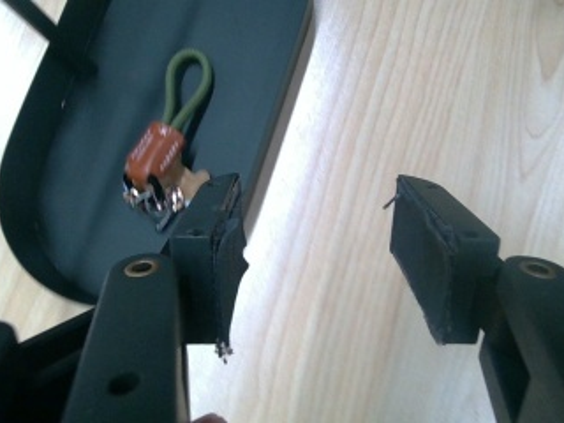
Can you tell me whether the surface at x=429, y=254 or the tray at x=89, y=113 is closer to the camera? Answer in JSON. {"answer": "surface at x=429, y=254"}
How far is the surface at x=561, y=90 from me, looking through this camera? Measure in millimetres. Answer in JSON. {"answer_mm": 250}
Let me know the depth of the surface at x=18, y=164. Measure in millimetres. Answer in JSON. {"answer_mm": 248}
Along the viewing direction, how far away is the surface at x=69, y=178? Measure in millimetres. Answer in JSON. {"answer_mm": 267}
